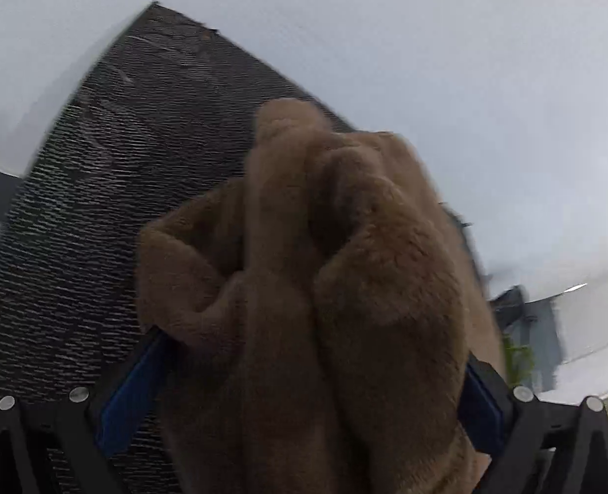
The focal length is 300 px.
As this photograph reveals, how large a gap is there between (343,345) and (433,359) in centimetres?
2.5

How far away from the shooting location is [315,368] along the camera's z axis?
8.1 cm

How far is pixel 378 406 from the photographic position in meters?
0.072

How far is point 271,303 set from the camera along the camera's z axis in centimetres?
8.5

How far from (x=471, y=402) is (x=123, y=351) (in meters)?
0.161

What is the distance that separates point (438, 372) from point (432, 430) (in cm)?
1.9

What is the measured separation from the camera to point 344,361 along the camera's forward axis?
0.077m

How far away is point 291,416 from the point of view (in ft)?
0.250

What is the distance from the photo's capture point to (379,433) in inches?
2.82

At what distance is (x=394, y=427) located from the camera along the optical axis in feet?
0.232

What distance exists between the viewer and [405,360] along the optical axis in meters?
0.072

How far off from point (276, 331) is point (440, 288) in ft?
0.150

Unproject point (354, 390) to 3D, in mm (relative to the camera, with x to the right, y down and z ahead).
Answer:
(14, 39, 76)

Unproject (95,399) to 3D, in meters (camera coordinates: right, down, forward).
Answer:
(-0.055, 0.041, 0.059)
